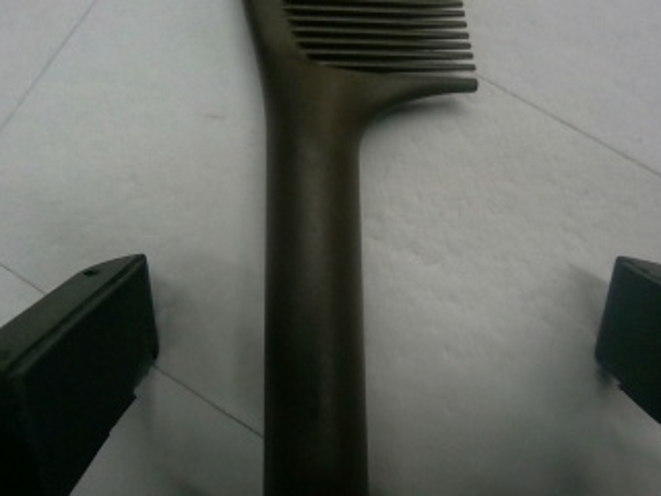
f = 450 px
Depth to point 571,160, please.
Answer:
It's roughly 0.102 m from the lens.
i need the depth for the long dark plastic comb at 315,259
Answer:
Its depth is about 0.086 m.
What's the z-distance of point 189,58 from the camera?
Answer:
Looks like 0.106 m.
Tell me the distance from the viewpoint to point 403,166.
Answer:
Its depth is about 0.102 m.
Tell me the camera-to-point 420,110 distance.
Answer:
I'd say 0.104 m.
